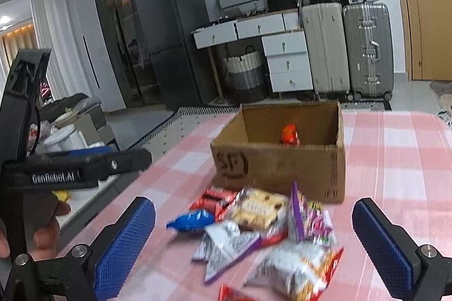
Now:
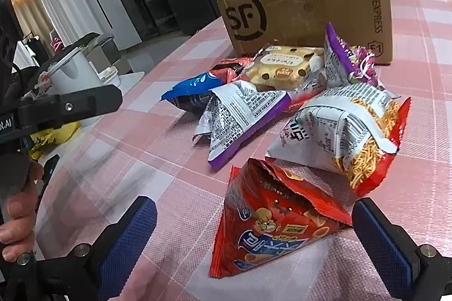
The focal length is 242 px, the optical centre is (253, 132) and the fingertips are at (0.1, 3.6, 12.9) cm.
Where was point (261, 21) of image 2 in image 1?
[244, 167]
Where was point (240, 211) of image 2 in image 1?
out of view
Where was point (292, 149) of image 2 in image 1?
[261, 280]
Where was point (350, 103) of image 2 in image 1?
[298, 260]
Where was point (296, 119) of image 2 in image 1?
[265, 265]
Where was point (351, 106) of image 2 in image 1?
[299, 263]
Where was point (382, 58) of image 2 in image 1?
[336, 199]
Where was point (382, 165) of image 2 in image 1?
[316, 295]
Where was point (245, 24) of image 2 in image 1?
[231, 167]
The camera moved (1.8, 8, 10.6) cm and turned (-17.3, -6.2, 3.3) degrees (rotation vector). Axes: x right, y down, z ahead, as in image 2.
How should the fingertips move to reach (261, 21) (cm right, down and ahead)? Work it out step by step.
In image 1: (244, 167)
Lens distortion: too large to triangulate
Depth by eye ~ 28.4 cm
Right of the camera ~ 1.0 cm
Down from the camera ~ -14.2 cm
From the fingertips = (right, down, depth) - fingertips = (1.0, -14.2, 28.4) - (0.1, 3.6, 12.9) = (0.9, -17.8, 15.5) cm
Between the fingers? no
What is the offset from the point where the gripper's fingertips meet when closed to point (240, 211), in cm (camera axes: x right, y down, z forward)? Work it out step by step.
In image 1: out of view, so can't triangulate
Depth by eye ~ 13.5 cm
Right of the camera ~ -0.7 cm
Down from the camera ~ 4.6 cm
From the fingertips = (right, down, depth) - fingertips = (-0.7, 4.6, 13.5) - (0.1, 3.6, 12.9) = (-0.8, 1.0, 0.6) cm
Between the fingers? maybe
